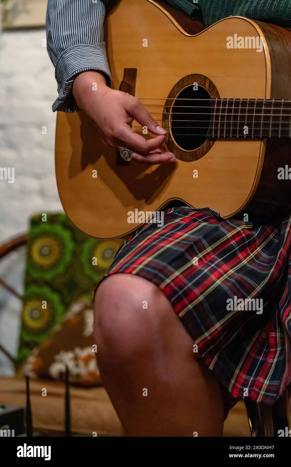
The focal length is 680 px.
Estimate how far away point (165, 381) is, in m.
0.867
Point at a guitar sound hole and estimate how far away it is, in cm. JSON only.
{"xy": [191, 117], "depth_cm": 104.2}
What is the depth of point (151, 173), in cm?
107.0
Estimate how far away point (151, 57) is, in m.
1.090
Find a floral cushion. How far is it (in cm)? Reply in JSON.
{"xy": [58, 275], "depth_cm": 169.5}
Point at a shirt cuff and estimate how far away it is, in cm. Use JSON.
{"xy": [76, 67], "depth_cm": 105.4}
